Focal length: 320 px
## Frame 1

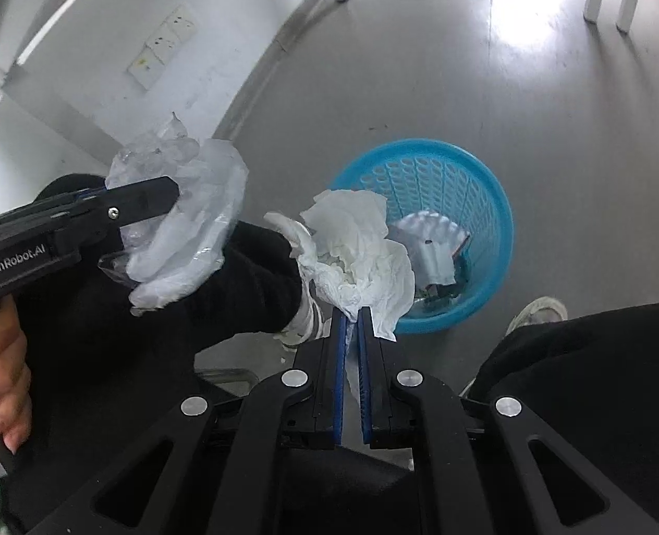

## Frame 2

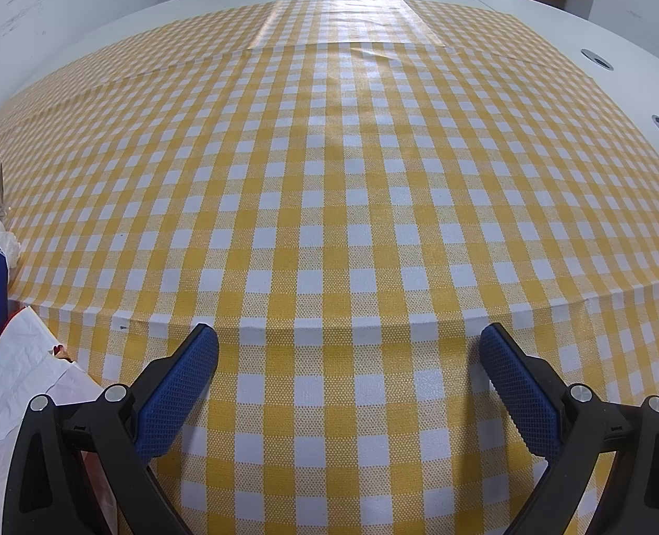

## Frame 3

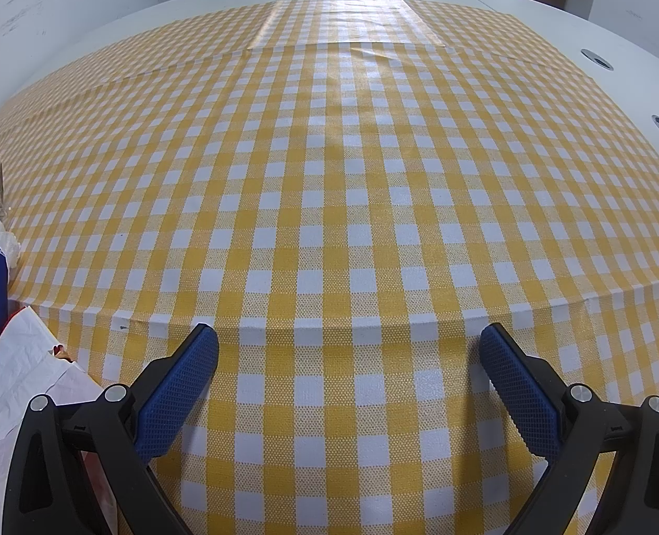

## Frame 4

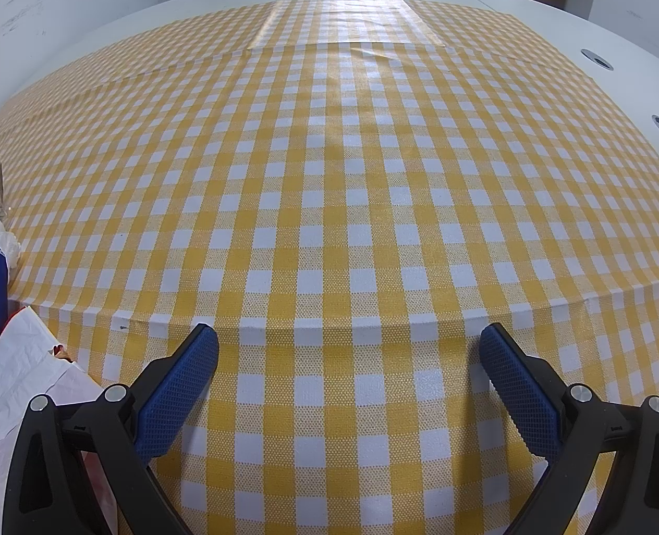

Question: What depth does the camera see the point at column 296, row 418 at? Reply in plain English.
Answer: The distance between the camera and the point at column 296, row 418 comes out to 106 millimeters.

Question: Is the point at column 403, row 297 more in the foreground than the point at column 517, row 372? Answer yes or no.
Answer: no

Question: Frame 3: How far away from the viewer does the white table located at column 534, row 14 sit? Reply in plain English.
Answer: The white table located at column 534, row 14 sits 423 millimeters from the camera.

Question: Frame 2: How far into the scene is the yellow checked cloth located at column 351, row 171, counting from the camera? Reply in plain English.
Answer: The yellow checked cloth located at column 351, row 171 appears at a camera distance of 171 millimeters.

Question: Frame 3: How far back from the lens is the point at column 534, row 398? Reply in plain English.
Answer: From the lens, the point at column 534, row 398 is about 68 millimeters away.

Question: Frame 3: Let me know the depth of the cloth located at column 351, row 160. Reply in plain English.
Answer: The cloth located at column 351, row 160 appears at a camera distance of 176 millimeters.

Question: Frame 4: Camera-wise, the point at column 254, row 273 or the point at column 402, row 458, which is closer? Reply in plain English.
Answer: Of the point at column 254, row 273 and the point at column 402, row 458, nearest the camera position is the point at column 402, row 458.

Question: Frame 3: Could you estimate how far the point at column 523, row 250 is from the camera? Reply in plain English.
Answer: The depth of the point at column 523, row 250 is 139 millimeters.

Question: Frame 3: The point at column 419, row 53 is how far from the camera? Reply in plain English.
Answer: Seen from the camera, the point at column 419, row 53 lies at a depth of 258 millimeters.

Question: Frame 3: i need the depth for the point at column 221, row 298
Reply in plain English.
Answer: The point at column 221, row 298 has a depth from the camera of 135 millimeters.

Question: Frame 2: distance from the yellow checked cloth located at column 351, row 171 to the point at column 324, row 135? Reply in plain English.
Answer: The actual distance between the yellow checked cloth located at column 351, row 171 and the point at column 324, row 135 is close to 38 millimeters.

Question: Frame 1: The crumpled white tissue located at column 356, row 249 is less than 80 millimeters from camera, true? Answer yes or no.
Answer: no

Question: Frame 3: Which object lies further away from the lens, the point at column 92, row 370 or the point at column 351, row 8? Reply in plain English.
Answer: In terms of distance to the camera, between the point at column 92, row 370 and the point at column 351, row 8 the larger belongs to the point at column 351, row 8.

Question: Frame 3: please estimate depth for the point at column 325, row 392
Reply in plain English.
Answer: The camera depth at the point at column 325, row 392 is 114 millimeters.

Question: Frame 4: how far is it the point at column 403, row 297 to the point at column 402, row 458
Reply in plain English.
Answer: Straight-line distance, the point at column 403, row 297 to the point at column 402, row 458: 65 millimeters.

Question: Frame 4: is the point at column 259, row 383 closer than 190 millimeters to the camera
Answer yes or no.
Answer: yes

